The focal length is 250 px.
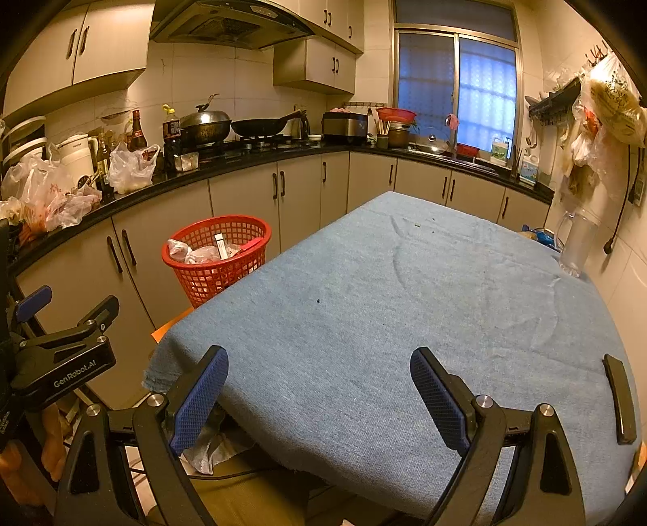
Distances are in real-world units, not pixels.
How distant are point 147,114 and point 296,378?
1406 millimetres

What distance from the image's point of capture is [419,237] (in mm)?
455

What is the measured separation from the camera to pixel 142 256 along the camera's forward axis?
0.685 metres

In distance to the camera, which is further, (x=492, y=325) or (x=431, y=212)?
(x=431, y=212)

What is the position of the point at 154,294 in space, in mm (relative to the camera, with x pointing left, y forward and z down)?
(608, 771, 57)

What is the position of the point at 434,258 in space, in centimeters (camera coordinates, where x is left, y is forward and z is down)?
(-19.7, 39.0, -3.5)

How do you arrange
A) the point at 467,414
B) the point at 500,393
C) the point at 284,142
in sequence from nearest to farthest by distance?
the point at 467,414 < the point at 500,393 < the point at 284,142

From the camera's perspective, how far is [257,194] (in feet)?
3.495

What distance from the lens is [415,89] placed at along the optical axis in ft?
5.259

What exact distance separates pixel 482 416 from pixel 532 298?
1.299 feet

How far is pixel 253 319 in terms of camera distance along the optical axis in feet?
0.848

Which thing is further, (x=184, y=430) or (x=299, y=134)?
(x=299, y=134)

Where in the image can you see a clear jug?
(576, 247)

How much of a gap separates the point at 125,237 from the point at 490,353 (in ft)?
3.005

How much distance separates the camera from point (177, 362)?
241 millimetres

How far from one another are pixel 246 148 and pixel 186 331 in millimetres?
1106

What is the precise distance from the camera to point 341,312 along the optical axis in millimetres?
274

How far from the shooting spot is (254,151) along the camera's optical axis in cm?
106.3
